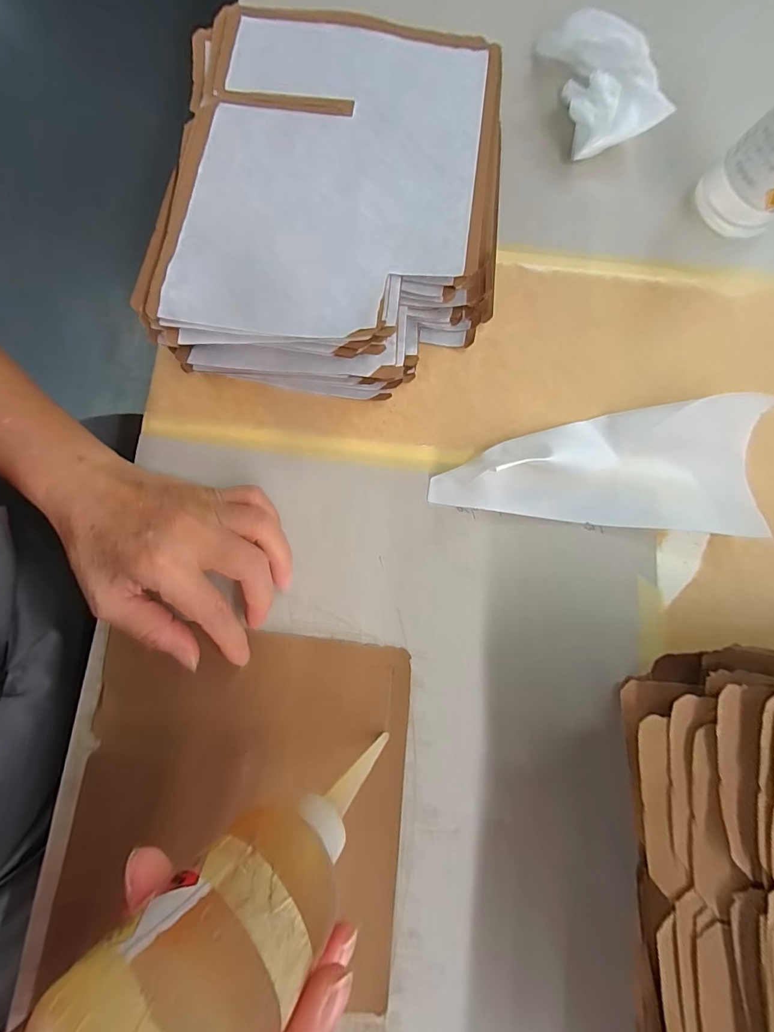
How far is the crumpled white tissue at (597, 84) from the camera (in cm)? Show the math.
Edges: (575, 12), (626, 141)
Actual size ≈ 11.3 cm
Size in the image = √((626 - 575)² + (141 - 12)²) = 139 px
Focal length ≈ 430 px
Distance = focal length × actual size / size in the image = 430 × 11.3 / 139 = 35.0 cm
